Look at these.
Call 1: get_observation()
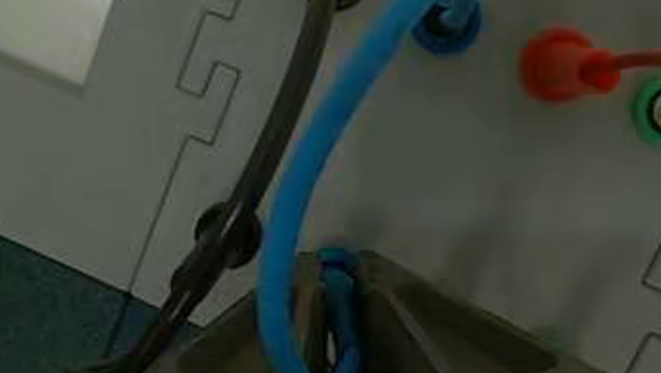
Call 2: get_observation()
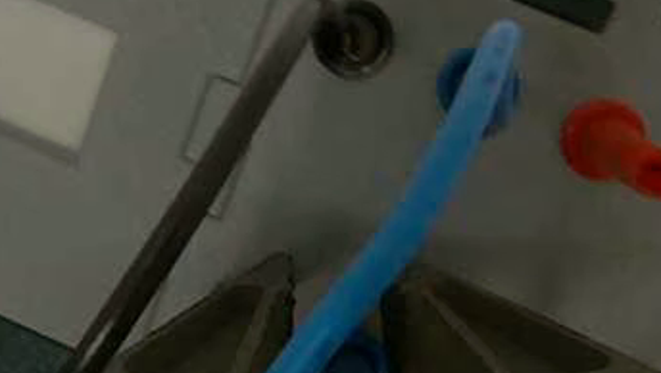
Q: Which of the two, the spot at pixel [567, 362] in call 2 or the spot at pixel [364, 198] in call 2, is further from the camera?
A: the spot at pixel [364, 198] in call 2
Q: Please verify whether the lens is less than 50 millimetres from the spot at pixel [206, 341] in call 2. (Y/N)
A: N
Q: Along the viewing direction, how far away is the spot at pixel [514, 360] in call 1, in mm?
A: 94 millimetres
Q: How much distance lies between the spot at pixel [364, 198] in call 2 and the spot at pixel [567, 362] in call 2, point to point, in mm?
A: 61 millimetres
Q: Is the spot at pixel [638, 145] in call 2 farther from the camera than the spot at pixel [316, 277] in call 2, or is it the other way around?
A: the spot at pixel [316, 277] in call 2
